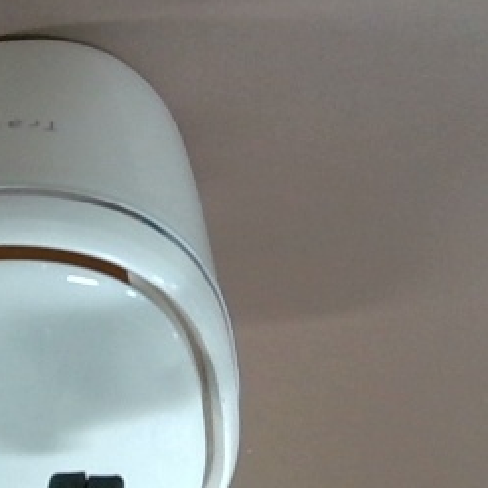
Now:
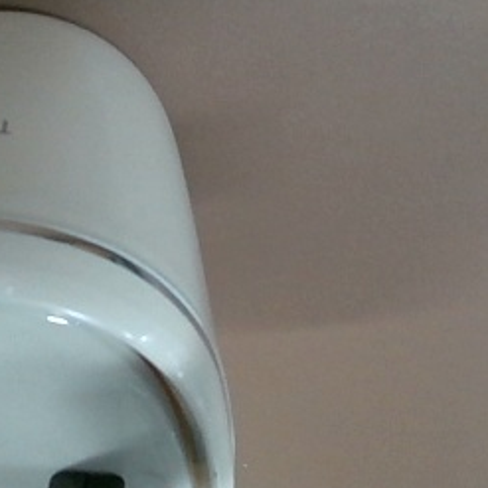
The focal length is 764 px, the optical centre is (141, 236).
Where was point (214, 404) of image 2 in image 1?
[223, 336]
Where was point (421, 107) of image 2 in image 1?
[394, 119]
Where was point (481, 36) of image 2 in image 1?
[442, 57]
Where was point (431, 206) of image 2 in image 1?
[407, 206]
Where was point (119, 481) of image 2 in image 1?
on the gripper
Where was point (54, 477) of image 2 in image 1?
on the gripper
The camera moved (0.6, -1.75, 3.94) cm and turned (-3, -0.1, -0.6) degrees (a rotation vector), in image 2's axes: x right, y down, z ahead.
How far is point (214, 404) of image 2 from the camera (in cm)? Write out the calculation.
Same point in image 1: (223, 336)
Lens distortion: small
Without the rotation = (223, 336) rotated by (3, 0.1, 0.6) degrees = (223, 296)
Disparity in y = 296 - 404 = -108 px
Pixels from centre = 296 - 236 = 60 px
Depth = (focal length * move down - pixels from centre * move ahead) / disparity = (764 * (-1.75) - 60 * 3.94) / (-108) = (-1337 - 236.4) / (-108) = -1573.4 / (-108) = 14.6 cm
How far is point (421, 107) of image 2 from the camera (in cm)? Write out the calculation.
Same point in image 1: (394, 119)
Lens distortion: small
Without the rotation = (394, 119) rotated by (3, 0.1, 0.6) degrees = (399, 80)
Disparity in y = 80 - 107 = -27 px
Pixels from centre = 80 - 236 = -156 px
Depth = (focal length * move down - pixels from centre * move ahead) / disparity = (764 * (-1.75) - (-156) * 3.94) / (-27) = (-1337 - (-614.64)) / (-27) = -722.36 / (-27) = 26.8 cm
